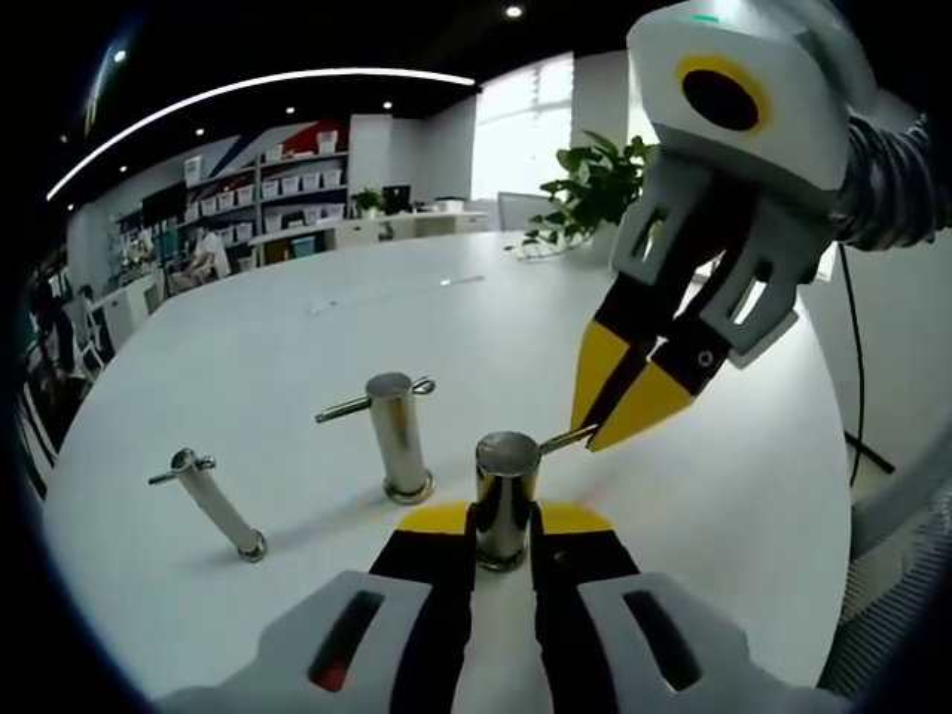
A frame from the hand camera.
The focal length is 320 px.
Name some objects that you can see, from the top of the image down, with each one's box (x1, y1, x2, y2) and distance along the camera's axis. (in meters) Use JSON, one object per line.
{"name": "green potted plant", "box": [521, 131, 652, 260], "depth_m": 0.645}
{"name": "white storage bin", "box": [317, 131, 339, 155], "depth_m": 3.436}
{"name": "white storage bin", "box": [323, 170, 342, 187], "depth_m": 3.773}
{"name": "white storage bin", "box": [300, 173, 320, 192], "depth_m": 3.595}
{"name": "black computer monitor", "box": [382, 184, 411, 214], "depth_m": 3.208}
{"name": "green potted plant", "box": [353, 187, 385, 217], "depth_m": 2.772}

